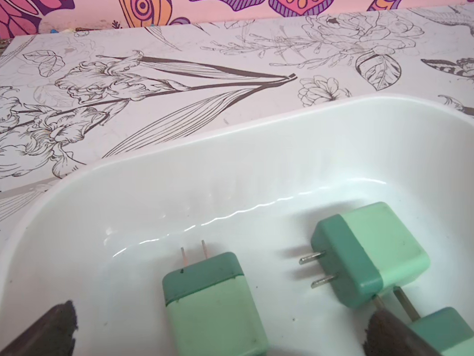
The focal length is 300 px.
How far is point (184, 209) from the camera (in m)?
0.193
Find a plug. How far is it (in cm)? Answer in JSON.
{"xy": [216, 324], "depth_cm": 13.9}
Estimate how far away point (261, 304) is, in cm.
16.8
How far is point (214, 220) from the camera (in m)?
0.202
